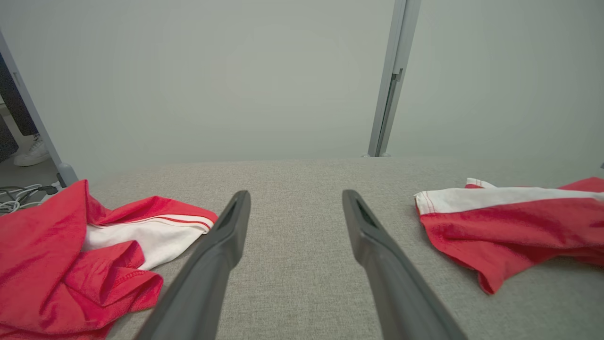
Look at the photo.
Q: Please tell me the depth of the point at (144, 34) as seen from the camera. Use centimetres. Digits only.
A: 54.4
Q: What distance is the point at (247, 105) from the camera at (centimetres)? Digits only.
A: 65.7
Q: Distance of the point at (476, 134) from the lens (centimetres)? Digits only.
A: 77.9
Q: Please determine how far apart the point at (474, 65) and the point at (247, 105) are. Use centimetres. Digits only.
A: 67.4
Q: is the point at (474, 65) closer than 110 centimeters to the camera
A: Yes
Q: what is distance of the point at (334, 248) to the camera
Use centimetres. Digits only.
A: 23.9
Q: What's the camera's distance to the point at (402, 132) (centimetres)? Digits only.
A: 75.6
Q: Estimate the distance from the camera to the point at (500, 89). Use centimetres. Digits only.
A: 70.4
